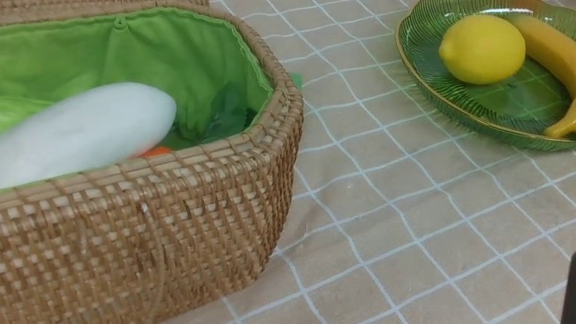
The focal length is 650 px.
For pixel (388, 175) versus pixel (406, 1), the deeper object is pixel (406, 1).
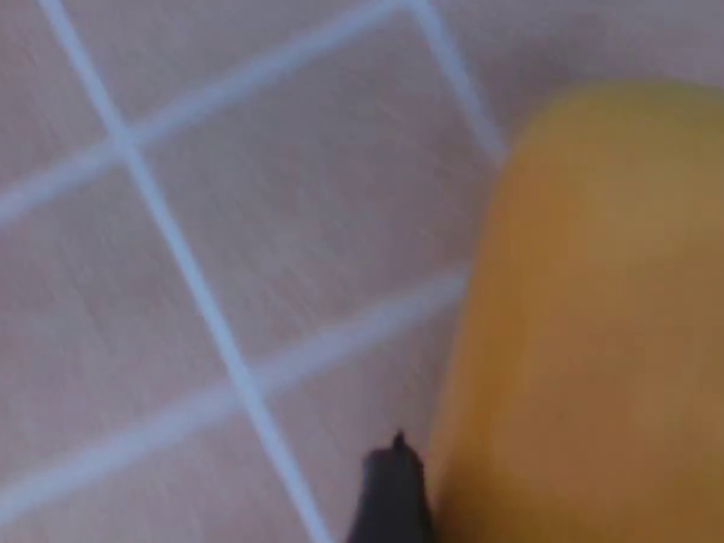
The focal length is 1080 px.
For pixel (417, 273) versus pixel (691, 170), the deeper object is pixel (417, 273).
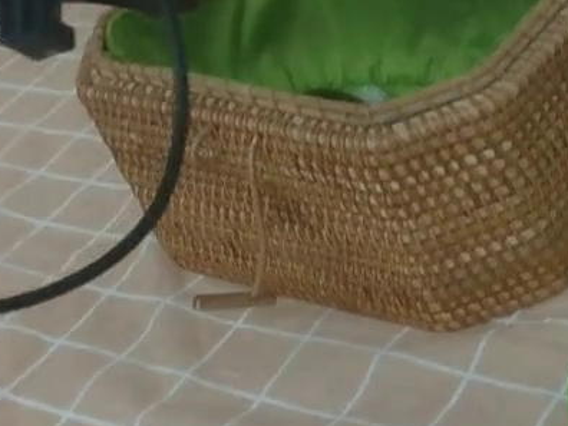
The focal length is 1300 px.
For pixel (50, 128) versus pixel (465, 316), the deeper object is pixel (50, 128).
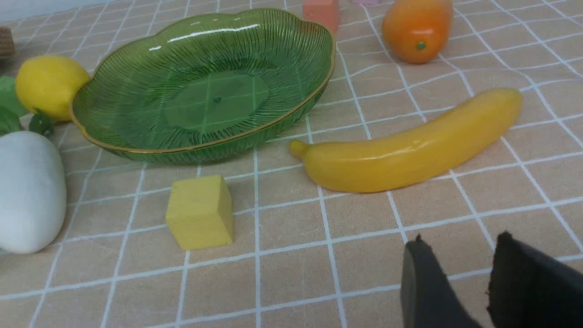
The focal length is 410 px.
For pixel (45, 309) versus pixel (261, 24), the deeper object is pixel (261, 24).
